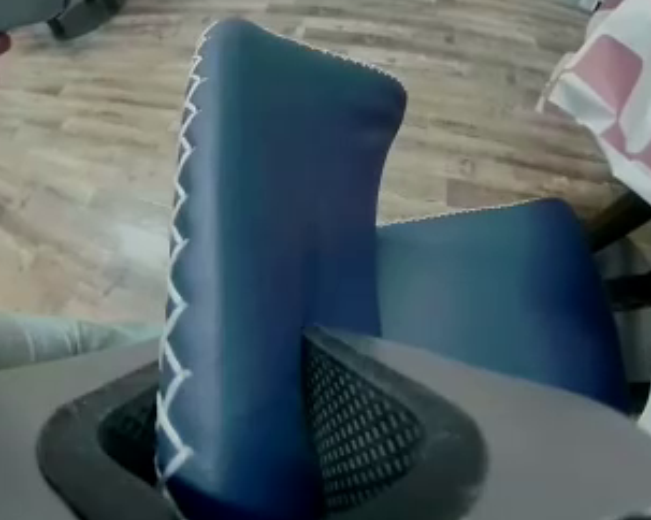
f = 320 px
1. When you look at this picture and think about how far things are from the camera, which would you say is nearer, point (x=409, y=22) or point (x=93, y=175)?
point (x=93, y=175)
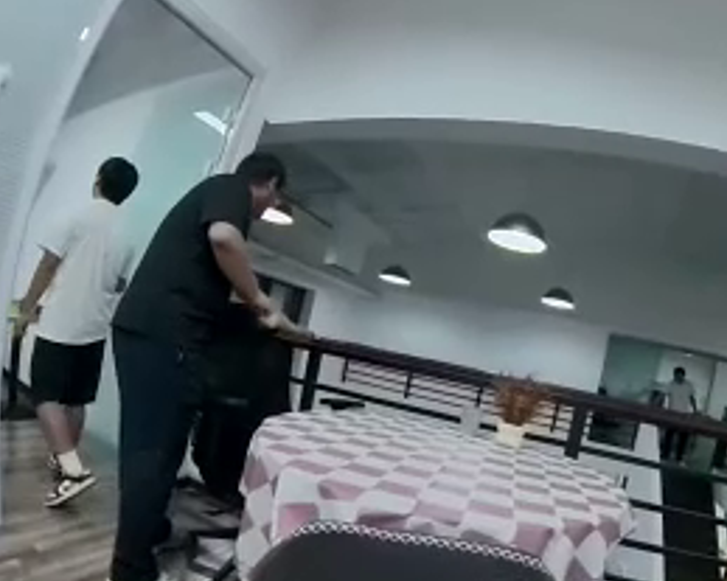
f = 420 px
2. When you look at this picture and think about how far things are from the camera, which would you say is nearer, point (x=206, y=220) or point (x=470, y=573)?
point (x=470, y=573)
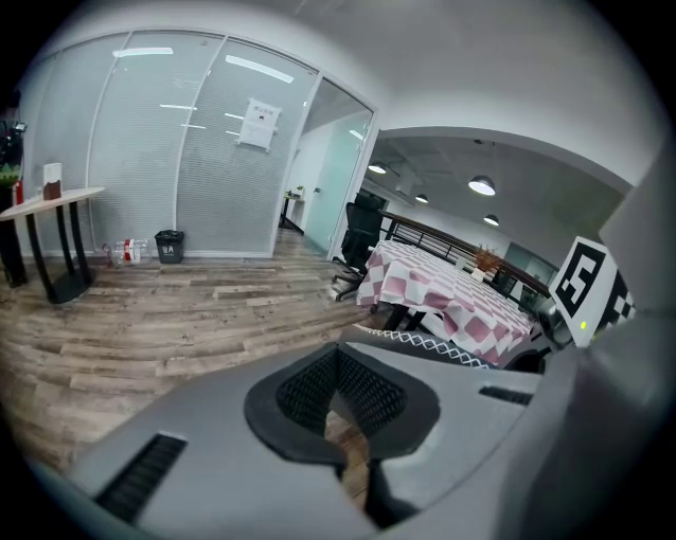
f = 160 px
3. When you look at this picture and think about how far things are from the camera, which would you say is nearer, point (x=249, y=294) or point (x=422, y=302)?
point (x=422, y=302)
